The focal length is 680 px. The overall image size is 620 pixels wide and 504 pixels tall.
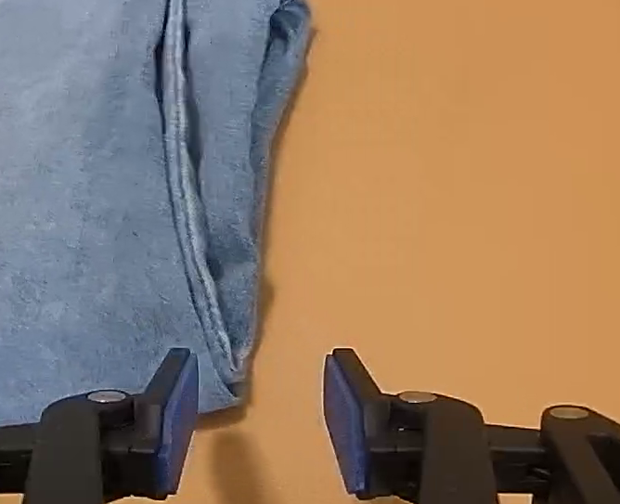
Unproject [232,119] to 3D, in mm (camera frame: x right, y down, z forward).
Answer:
(-25, -44, 223)

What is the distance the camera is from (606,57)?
0.820 ft

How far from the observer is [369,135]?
24.6 cm

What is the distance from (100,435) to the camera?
3.34 inches

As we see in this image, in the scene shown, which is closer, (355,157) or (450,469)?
(450,469)

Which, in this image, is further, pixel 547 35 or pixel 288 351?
pixel 547 35

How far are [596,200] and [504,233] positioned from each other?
3.5cm

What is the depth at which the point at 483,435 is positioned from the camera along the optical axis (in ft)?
0.284

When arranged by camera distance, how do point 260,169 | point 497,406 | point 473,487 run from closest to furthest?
point 473,487 → point 497,406 → point 260,169

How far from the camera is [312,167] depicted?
24.1 cm

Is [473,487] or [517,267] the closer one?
[473,487]

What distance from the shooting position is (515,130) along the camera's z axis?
23.6 cm

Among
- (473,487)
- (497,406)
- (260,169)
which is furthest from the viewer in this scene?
(260,169)

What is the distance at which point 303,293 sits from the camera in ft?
0.696

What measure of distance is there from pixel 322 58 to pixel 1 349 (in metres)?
0.169

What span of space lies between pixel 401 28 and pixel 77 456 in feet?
0.796

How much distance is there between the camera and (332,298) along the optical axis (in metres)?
0.210

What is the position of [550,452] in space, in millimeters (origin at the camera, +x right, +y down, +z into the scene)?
(32, 27, 86)

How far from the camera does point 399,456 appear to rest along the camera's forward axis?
0.305ft

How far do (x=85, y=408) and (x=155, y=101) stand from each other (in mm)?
164

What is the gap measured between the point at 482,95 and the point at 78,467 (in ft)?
0.702

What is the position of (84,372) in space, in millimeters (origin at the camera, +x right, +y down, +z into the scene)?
(-63, 35, 186)

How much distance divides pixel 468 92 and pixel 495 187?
0.155ft
